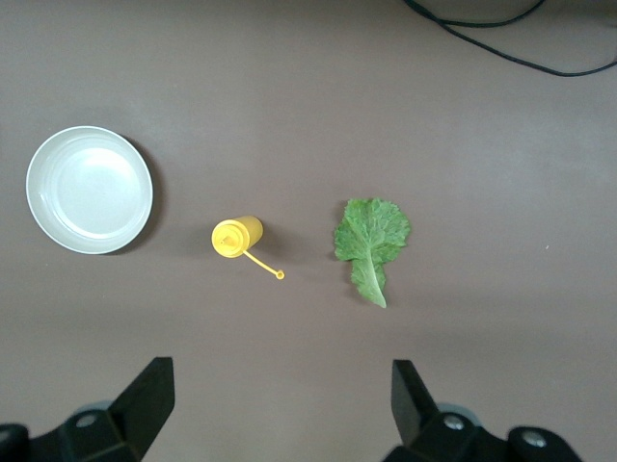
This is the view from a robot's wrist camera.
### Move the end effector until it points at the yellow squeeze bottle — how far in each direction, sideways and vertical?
7.9 centimeters to the left, 2.1 centimeters up

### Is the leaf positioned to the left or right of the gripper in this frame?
right

